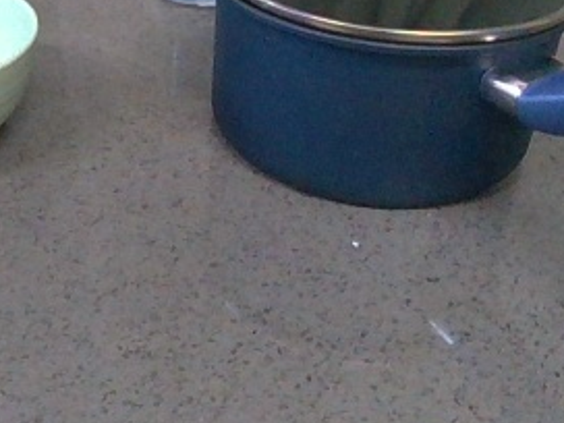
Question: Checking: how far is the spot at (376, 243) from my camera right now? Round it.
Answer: approx. 14 inches

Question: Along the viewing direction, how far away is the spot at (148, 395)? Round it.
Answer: approx. 11 inches

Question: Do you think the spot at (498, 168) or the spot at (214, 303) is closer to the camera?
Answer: the spot at (214, 303)

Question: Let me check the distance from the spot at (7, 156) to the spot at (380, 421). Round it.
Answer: approx. 8 inches

